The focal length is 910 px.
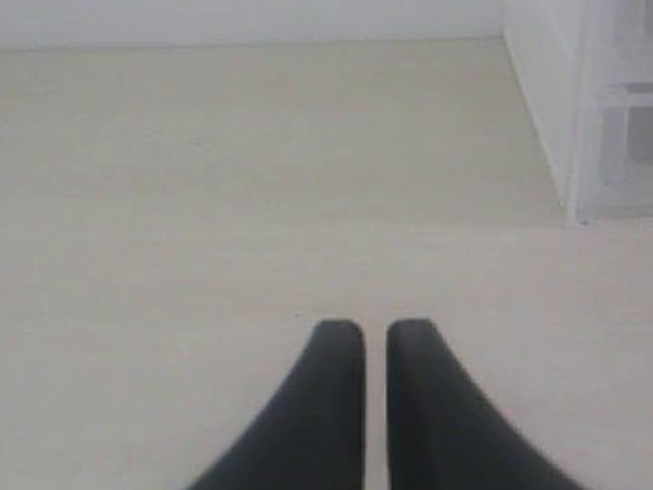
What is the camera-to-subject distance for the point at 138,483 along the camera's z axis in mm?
355

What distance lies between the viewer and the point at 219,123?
0.588 meters

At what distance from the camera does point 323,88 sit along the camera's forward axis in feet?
2.031

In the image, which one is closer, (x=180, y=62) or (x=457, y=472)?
(x=457, y=472)

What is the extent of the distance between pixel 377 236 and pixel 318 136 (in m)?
0.115

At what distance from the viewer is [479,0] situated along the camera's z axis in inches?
25.66

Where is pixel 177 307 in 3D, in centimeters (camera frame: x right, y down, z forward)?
(-7.0, 2.9, 43.7)

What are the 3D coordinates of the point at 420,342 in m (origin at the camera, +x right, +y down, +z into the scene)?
(0.011, 0.012, 0.112)

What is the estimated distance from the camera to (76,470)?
36.2 centimetres

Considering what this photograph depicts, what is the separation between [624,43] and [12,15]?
460mm

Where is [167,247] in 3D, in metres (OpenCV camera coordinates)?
(-0.082, 0.001, 0.478)

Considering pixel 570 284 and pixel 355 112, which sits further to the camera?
pixel 355 112

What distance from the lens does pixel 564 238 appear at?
461mm

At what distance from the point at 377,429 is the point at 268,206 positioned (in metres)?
0.396

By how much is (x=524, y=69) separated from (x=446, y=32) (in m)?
0.110

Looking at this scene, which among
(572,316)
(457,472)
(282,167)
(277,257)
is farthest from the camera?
(282,167)

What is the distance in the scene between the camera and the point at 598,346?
39.6 centimetres

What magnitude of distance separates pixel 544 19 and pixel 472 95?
0.102 metres

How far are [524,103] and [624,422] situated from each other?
0.275 meters

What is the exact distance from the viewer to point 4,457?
370mm

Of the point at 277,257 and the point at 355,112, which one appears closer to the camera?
the point at 277,257

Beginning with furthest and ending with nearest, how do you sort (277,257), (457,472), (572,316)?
1. (277,257)
2. (572,316)
3. (457,472)

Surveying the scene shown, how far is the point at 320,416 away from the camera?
0.295ft
